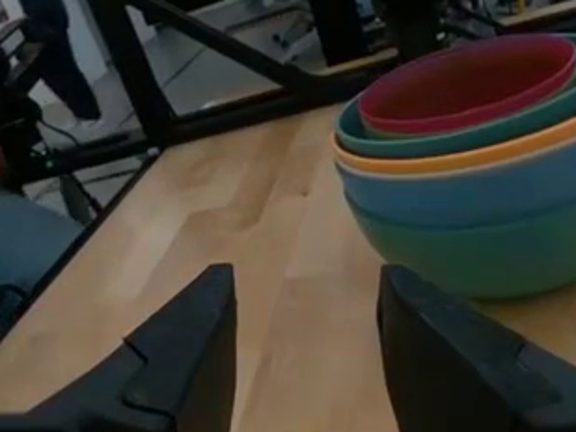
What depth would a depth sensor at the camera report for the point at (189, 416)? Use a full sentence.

The range from the camera to the point at (189, 416) is 2.6 inches.

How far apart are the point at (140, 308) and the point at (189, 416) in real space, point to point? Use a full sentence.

Going straight from the point at (140, 308) to the point at (189, 416) covers 16.5 inches.

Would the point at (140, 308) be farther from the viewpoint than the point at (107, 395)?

Yes.

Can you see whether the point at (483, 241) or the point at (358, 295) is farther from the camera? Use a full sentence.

From the camera's viewpoint, the farther of the point at (483, 241) and the point at (358, 295) is the point at (358, 295).

